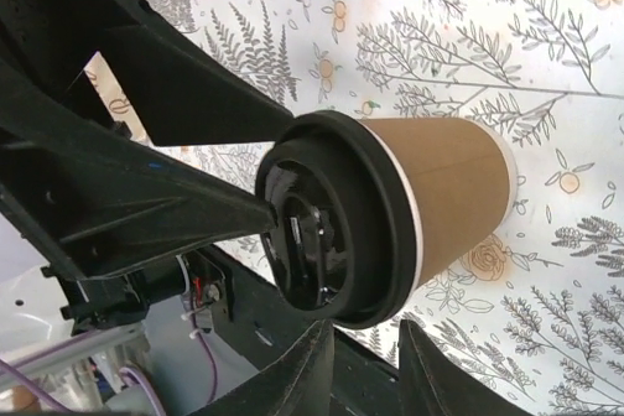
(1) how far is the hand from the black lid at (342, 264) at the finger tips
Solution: around 3.2cm
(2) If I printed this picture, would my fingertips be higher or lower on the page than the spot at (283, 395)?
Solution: higher
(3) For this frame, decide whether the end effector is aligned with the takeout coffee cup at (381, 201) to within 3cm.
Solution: yes
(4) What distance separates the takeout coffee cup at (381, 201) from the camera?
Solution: around 16.7cm
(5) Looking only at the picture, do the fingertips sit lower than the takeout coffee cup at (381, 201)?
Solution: yes
